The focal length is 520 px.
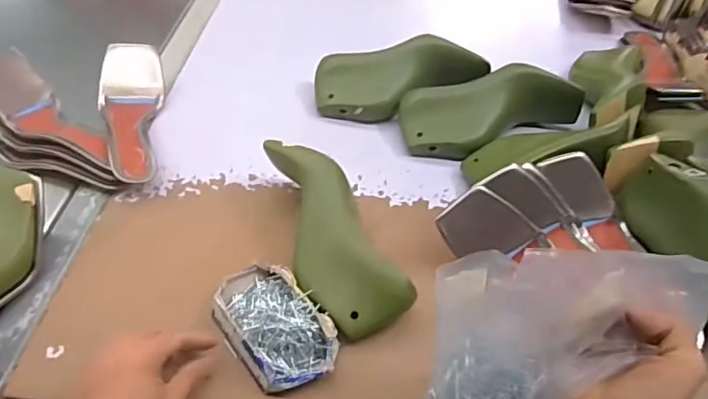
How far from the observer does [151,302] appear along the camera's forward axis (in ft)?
1.70

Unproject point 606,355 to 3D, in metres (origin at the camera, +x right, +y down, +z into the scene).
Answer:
(0.177, 0.110, 0.361)

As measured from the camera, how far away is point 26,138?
633 mm

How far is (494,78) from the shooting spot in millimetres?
669

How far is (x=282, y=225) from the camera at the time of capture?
58.5cm

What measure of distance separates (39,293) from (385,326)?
34.4cm

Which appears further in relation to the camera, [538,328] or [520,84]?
[520,84]

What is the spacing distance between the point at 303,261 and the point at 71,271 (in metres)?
0.24

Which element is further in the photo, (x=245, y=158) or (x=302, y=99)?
(x=302, y=99)

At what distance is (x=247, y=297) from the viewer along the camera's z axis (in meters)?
0.49

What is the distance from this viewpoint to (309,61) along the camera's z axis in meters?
0.82

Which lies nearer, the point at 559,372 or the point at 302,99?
the point at 559,372

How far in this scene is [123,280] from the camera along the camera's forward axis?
0.53 meters

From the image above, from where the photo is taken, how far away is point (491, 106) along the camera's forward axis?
26.18 inches

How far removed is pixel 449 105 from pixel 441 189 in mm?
109

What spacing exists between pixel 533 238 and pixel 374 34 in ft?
2.40

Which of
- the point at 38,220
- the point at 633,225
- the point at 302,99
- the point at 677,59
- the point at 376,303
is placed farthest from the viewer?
the point at 677,59

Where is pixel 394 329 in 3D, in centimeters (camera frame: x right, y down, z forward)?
(3.7, 12.2, 47.6)

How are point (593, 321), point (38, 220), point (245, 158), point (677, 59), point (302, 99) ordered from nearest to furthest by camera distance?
point (593, 321) < point (38, 220) < point (245, 158) < point (302, 99) < point (677, 59)

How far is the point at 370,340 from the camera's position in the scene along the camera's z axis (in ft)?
1.57

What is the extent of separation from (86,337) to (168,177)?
8.56 inches

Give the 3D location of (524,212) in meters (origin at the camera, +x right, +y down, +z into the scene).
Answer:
(0.176, 0.014, 0.543)

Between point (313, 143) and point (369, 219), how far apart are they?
0.14 meters
